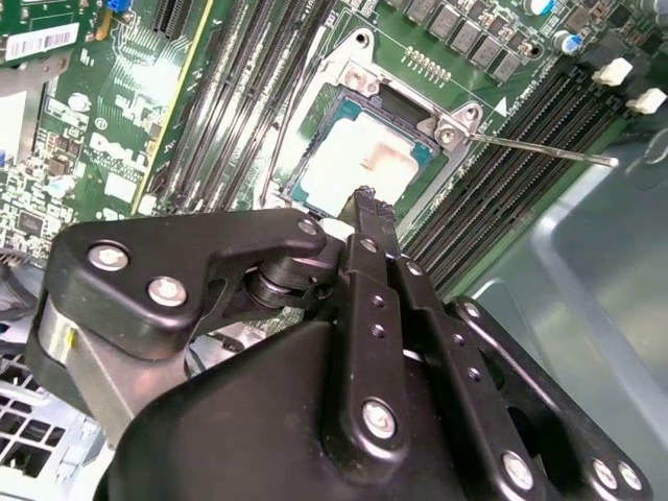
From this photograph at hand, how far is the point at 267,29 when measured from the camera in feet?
0.524

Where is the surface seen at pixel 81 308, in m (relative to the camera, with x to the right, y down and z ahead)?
(-0.040, 0.010, 0.065)

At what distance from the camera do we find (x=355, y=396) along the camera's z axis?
64mm

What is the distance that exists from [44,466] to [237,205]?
17.5 centimetres

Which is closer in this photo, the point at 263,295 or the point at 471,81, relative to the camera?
the point at 263,295

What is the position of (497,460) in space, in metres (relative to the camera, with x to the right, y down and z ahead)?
(0.026, 0.033, 0.065)

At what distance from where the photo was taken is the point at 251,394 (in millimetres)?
64

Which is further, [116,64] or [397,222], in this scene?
[397,222]

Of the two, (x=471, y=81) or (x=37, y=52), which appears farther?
(x=471, y=81)

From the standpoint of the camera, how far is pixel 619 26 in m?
0.158

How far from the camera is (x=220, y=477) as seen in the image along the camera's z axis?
5.1 cm

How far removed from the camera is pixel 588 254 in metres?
0.175

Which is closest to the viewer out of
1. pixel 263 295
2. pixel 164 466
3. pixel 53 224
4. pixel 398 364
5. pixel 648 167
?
pixel 164 466

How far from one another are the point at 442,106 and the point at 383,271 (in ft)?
0.324

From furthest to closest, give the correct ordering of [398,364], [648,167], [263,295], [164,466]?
[648,167]
[263,295]
[398,364]
[164,466]

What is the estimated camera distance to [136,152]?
191 mm

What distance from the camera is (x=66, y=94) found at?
0.176 m

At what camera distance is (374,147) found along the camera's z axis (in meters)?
0.179

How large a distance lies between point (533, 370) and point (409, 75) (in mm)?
122

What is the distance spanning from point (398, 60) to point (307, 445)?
5.97 inches

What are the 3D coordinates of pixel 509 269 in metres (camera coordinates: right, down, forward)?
(0.091, 0.011, 0.211)

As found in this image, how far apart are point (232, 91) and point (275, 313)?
10.6 cm
